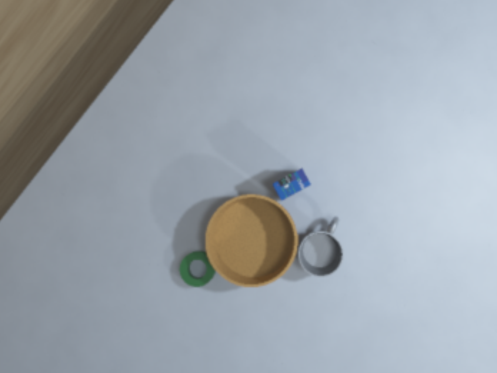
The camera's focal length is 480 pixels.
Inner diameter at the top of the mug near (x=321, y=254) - 0.067 m
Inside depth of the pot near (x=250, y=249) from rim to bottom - 0.056 m
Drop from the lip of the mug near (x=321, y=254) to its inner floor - 0.054 m
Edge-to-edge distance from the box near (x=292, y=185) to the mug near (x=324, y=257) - 0.065 m
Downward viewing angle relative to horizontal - 84°
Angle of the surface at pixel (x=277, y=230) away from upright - 90°
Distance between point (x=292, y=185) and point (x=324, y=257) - 0.151 m
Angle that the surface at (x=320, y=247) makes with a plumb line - 90°
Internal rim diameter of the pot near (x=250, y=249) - 0.137 m
